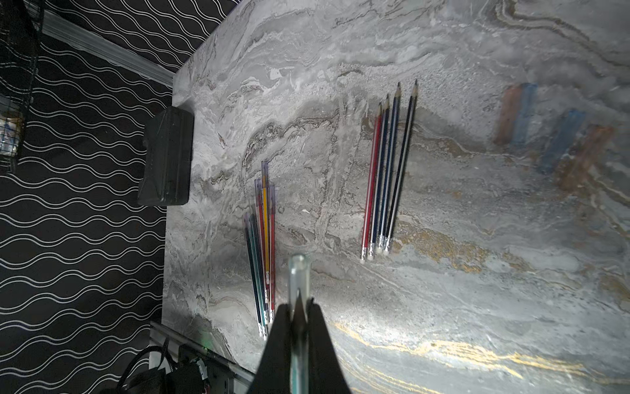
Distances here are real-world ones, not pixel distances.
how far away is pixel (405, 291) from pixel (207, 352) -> 42.4 centimetres
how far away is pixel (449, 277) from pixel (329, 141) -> 20.8 centimetres
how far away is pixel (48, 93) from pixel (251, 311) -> 71.1 centimetres
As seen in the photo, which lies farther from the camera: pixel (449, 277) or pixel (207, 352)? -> pixel (207, 352)
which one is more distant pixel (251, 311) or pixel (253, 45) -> pixel (253, 45)
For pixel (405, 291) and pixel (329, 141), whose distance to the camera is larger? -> pixel (329, 141)
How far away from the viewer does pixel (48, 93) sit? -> 54.8 centimetres
